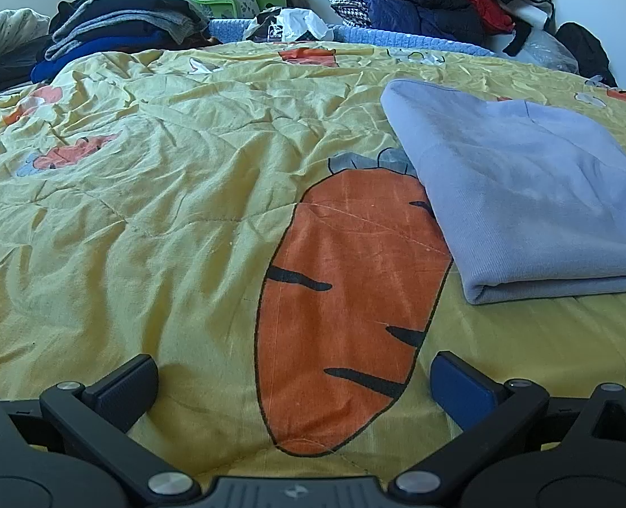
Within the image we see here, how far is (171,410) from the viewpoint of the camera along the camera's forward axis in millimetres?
131

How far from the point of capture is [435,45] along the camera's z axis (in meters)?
0.729

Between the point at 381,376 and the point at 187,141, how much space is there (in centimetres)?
24.5

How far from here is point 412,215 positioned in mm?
232

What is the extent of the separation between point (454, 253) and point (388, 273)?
0.114ft

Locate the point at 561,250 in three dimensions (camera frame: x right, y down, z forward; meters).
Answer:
(0.118, -0.002, 0.176)

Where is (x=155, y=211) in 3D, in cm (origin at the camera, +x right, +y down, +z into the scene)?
(-8.9, -2.4, 22.8)

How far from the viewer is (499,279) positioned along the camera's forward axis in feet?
0.560

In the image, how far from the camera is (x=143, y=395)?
124 mm

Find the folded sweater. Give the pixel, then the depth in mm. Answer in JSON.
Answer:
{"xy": [525, 188], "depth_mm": 222}

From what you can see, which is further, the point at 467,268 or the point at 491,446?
the point at 467,268

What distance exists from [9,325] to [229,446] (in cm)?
11.7

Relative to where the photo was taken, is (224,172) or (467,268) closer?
(467,268)

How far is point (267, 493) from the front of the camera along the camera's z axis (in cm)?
5.8

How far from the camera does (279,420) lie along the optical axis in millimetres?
133

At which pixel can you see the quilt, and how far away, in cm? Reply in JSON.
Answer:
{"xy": [102, 221], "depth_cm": 21.9}

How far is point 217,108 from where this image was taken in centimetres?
36.1

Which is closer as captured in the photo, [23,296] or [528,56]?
[23,296]

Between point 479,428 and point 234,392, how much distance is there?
88 mm
